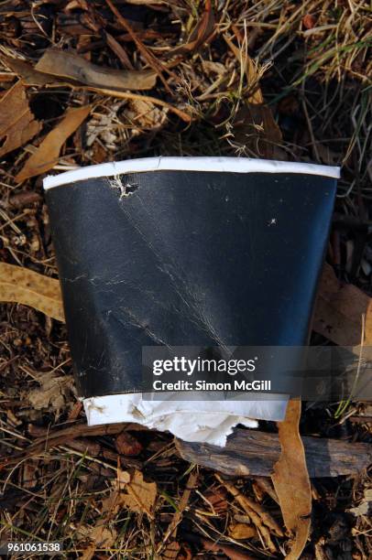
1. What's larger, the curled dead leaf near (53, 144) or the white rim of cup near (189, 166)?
The white rim of cup is the larger one.
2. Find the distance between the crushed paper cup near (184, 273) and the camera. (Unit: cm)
It's 32.0 centimetres away.
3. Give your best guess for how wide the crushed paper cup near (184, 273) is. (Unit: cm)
10.6 centimetres wide.
